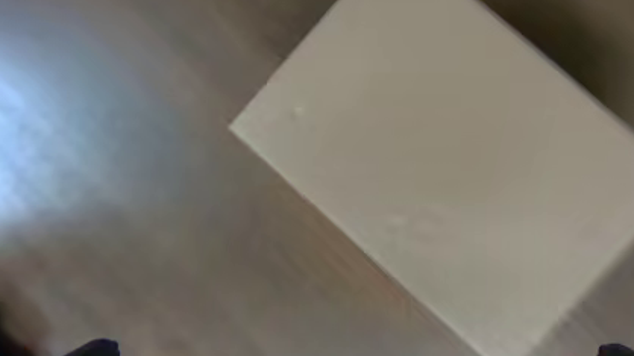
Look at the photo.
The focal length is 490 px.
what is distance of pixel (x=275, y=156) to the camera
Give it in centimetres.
27.0
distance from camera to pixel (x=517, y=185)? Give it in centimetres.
24.7
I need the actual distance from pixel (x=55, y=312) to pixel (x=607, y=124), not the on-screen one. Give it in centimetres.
41.6
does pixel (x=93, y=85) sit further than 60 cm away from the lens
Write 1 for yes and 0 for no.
0
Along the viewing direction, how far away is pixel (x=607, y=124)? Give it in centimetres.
24.0
